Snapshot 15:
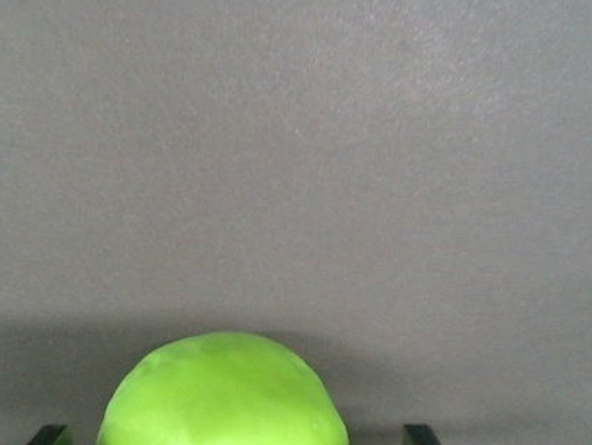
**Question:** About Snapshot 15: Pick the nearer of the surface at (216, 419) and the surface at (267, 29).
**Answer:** the surface at (216, 419)

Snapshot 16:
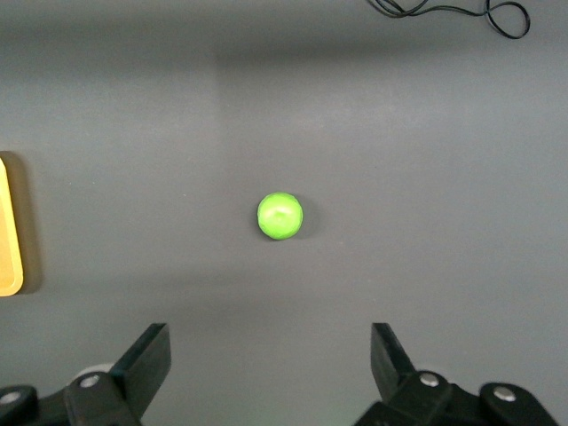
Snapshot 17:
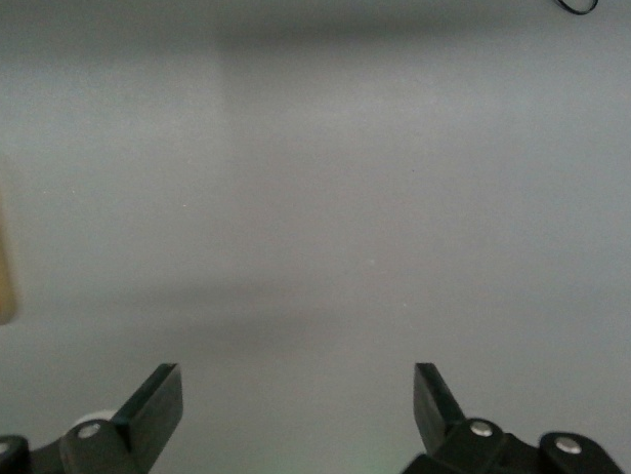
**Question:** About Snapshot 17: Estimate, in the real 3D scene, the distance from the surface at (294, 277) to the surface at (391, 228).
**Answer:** 16.4 cm

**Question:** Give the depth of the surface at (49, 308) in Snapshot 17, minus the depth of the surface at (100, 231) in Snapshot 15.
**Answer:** 42.6 cm

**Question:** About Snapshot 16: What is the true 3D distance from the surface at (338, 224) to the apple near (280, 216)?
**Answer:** 13.0 cm

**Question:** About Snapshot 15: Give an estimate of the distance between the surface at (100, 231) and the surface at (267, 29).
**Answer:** 9.0 cm

